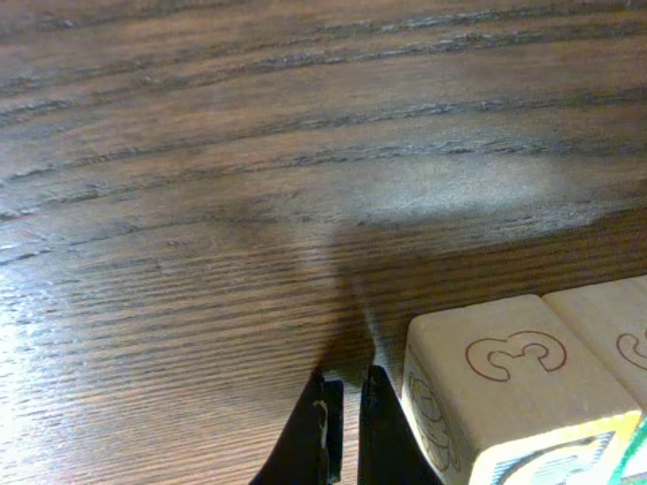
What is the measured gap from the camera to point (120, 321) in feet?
0.251

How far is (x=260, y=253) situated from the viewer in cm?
7.4

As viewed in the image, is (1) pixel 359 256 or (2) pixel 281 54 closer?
(2) pixel 281 54

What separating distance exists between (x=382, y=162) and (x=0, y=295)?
63mm

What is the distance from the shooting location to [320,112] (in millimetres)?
63

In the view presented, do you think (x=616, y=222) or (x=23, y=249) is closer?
(x=23, y=249)

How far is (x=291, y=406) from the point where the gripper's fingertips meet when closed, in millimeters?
10

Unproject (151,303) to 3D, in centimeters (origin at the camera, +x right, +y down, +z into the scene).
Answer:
(-2.9, 1.1, 7.6)

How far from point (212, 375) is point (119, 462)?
0.033 meters

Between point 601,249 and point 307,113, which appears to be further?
point 601,249

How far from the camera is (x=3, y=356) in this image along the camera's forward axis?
0.076m

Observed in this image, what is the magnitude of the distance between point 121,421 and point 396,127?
79 millimetres

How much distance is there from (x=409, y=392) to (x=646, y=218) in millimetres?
61

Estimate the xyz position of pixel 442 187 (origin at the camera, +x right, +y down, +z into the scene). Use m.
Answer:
(0.020, -0.009, 0.074)

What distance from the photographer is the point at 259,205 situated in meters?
0.069

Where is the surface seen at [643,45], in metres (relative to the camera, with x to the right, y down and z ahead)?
(0.051, -0.031, 0.067)

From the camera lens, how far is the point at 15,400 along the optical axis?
0.267ft

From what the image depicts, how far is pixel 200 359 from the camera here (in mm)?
85

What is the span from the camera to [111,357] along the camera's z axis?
80mm

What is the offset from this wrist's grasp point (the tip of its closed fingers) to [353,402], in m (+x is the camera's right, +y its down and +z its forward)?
(0.006, 0.003, 0.006)

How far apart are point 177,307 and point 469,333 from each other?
0.054 meters

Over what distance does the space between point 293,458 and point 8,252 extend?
0.169 feet

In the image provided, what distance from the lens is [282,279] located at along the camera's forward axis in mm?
78

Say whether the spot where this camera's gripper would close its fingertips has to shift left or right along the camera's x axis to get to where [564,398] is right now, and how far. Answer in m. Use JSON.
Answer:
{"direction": "right", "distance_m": 0.038}
